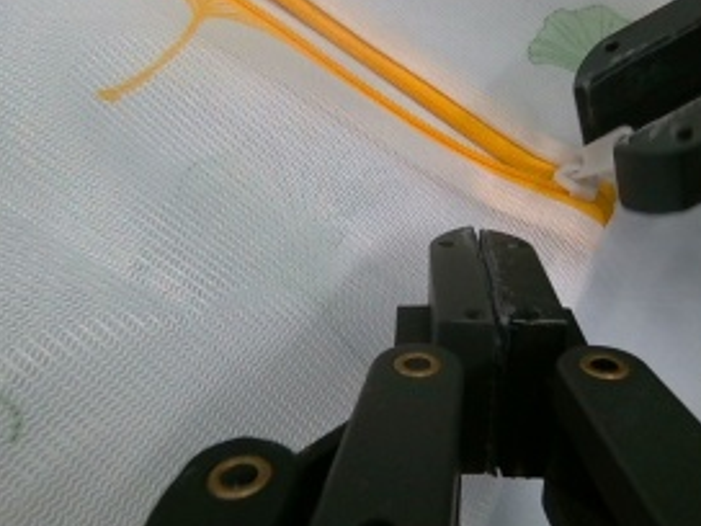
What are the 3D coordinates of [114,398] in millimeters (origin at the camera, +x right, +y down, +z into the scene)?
(-35, 20, 87)

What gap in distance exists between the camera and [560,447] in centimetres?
6.2

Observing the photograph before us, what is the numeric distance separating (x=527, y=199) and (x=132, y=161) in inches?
3.18

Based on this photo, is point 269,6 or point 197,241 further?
point 269,6

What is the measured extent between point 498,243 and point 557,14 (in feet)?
0.356

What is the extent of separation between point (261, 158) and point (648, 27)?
0.090m

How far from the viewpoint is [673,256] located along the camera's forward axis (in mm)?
128

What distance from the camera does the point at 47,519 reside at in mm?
79

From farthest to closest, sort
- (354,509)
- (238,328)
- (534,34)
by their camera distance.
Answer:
(534,34) → (238,328) → (354,509)

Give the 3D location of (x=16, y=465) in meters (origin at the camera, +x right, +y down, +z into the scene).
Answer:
(-0.045, 0.027, 0.081)

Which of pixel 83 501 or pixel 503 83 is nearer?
pixel 83 501

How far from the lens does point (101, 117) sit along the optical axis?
108 mm

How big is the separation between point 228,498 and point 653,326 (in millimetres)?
102

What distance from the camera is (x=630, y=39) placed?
0.117 meters

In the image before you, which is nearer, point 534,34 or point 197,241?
point 197,241

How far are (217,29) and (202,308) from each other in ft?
0.209

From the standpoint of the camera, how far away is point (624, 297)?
0.118 m

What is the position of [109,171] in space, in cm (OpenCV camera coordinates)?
(-4.1, -1.6, 10.3)

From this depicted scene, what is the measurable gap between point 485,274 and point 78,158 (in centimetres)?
7.3

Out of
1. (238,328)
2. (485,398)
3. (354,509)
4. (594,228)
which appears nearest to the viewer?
(354,509)

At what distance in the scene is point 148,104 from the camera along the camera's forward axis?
11.0cm

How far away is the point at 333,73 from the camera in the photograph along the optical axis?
4.98 inches

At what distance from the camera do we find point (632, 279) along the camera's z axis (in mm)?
121
